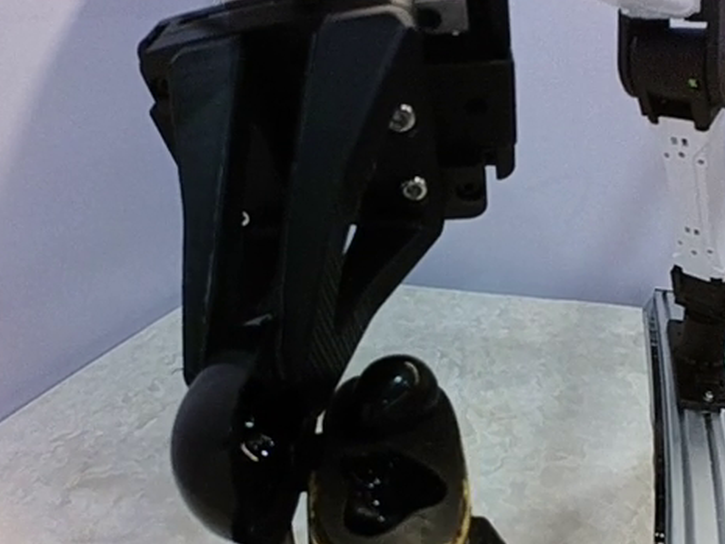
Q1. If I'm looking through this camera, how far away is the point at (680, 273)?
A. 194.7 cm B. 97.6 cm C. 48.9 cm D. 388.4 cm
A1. C.

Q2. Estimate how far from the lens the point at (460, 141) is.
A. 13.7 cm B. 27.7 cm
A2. A.

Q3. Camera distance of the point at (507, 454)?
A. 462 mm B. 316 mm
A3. A.

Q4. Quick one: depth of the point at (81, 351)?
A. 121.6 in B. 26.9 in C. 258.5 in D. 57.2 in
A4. B.

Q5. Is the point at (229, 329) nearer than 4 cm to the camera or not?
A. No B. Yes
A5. A.

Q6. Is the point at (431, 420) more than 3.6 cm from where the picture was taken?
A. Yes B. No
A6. A.

